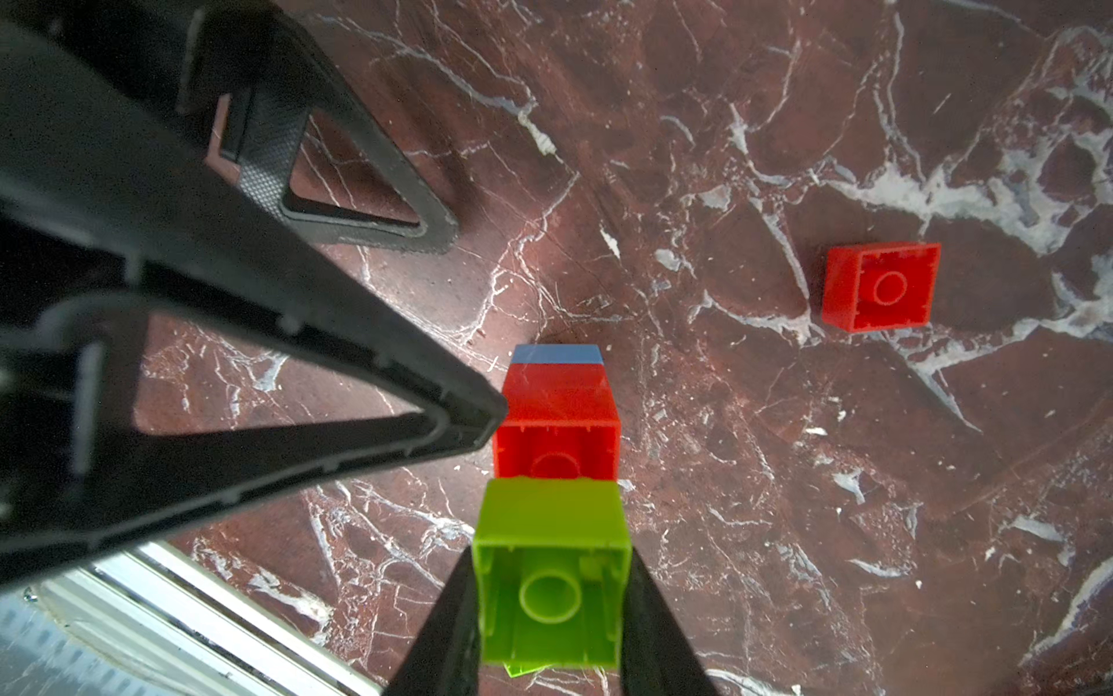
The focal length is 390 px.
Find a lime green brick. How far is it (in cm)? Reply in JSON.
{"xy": [550, 547], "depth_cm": 7.7}
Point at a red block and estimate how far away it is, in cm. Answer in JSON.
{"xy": [879, 288], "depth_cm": 16.4}
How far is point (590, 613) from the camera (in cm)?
8.6
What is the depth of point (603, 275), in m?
0.18
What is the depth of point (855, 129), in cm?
16.6
